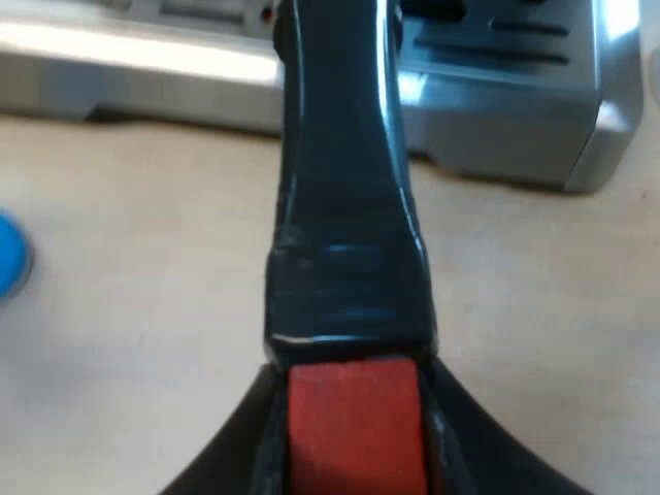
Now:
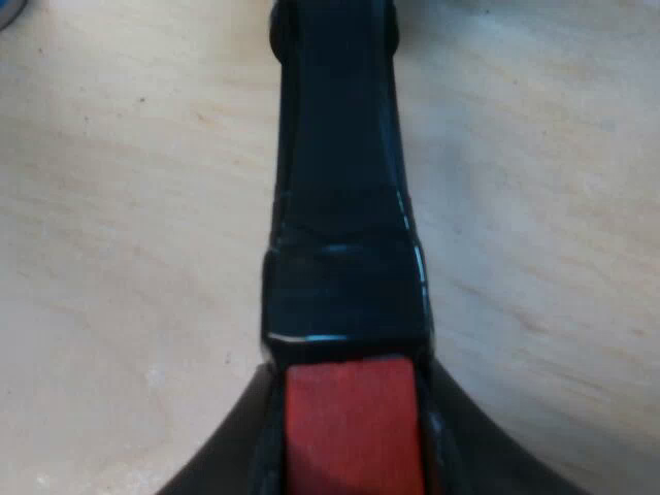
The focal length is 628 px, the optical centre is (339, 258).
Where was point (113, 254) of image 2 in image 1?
[149, 473]
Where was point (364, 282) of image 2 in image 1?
moved
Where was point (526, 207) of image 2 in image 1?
hidden
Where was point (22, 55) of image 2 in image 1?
[42, 324]
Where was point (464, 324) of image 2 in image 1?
hidden
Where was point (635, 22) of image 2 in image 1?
[474, 231]
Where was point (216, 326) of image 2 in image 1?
out of view
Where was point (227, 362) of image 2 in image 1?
out of view
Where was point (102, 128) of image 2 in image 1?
[119, 374]
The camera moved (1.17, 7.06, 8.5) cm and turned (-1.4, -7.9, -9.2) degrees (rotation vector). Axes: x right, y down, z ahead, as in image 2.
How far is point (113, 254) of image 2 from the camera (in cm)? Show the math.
Match in image 1: (149, 473)
Lens distortion: small
Without the rotation = (149, 473) rotated by (1.4, 7.9, 9.2) degrees = (212, 424)
Parallax in y = 424 - 254 = 170 px
Pixels from centre = 424 - 258 = 166 px
Depth = (focal length · move down - pixels from centre · move ahead) / parallax = (628 · 7.06 - 166 · 8.5) / 170 = (4433.68 - 1411) / 170 = 3022.68 / 170 = 17.8 cm
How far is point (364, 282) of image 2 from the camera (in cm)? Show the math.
Match in image 1: it moved, so can't triangulate
Estimated depth ≈ 9.3 cm
